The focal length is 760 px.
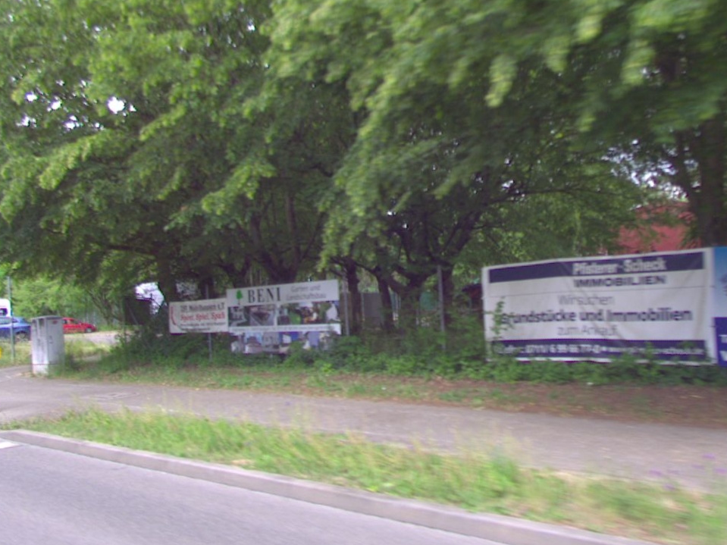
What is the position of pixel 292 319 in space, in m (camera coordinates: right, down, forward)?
(-1.52, 1.01, 16.59)

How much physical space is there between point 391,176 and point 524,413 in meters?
3.42

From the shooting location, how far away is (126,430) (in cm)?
1018

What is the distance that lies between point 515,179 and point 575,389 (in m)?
6.61

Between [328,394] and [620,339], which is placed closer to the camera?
[620,339]

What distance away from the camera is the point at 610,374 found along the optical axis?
36.3ft

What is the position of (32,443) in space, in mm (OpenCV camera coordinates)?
(-4318, 2187, 10140)

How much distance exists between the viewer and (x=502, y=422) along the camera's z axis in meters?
9.11

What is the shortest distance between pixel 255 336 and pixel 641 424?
35.3 ft

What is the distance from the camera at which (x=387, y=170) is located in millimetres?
9130

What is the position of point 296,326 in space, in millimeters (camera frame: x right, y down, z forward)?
(-1428, 1140, 16532)

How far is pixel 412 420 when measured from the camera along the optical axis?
9719mm

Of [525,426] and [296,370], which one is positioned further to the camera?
[296,370]

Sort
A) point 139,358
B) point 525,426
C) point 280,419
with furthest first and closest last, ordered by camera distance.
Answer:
point 139,358, point 280,419, point 525,426

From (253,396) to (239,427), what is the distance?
4.06m

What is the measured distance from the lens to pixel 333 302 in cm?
1567

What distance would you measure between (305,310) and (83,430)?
6.44m

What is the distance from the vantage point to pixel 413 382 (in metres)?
13.3

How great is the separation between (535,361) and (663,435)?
14.0 feet

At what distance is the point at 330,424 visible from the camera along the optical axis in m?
10.0

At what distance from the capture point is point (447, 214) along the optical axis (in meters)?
14.1

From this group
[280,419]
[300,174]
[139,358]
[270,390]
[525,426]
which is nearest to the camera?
[525,426]
